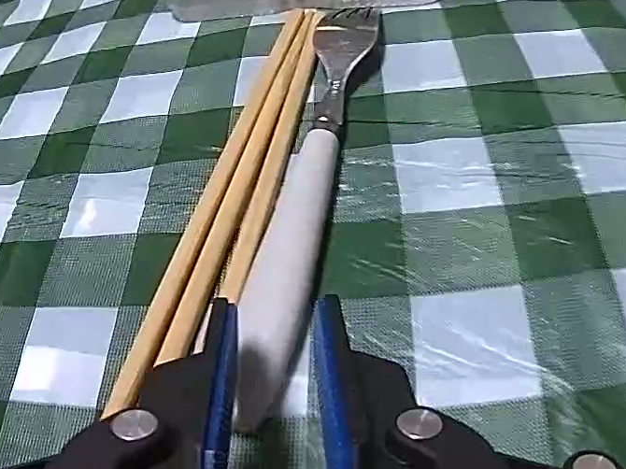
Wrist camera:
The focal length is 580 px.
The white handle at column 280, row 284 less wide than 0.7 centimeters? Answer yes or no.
No
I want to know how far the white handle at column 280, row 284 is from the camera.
14.9 centimeters
